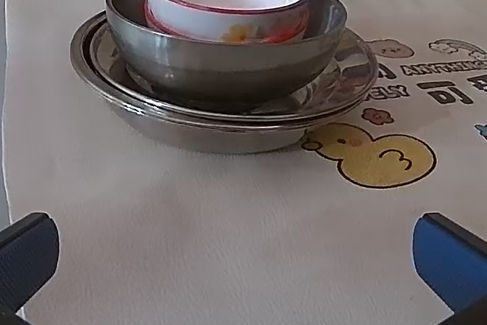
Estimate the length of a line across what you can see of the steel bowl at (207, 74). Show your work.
Actual size: about 10.6 cm
Opposite edges: (114, 36), (334, 52)
Size in pixels = sqrt((334 - 114)^2 + (52 - 36)^2) = 221 px
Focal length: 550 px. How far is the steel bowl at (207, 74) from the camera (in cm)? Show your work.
Depth = focal length * actual size / size in pixels = 550 * 10.6 / 221 = 26.4 cm
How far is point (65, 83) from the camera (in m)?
0.312
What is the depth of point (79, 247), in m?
0.197
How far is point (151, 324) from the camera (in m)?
0.171
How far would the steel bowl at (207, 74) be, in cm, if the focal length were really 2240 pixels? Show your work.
Depth = focal length * actual size / size in pixels = 2240 * 10.6 / 221 = 107.4 cm
